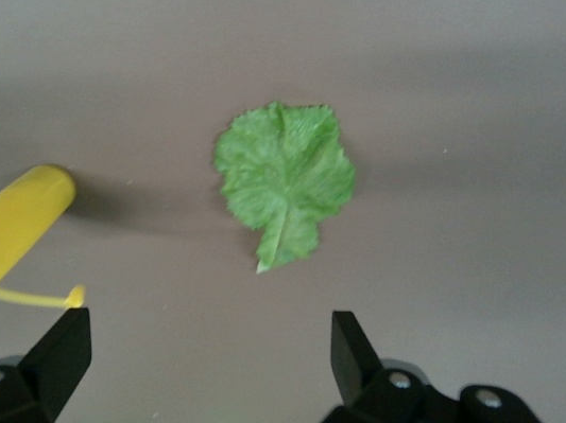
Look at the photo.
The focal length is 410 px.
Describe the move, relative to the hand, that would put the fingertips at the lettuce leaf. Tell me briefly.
50 mm to the right, 39 mm up and 195 mm forward to reach the lettuce leaf.
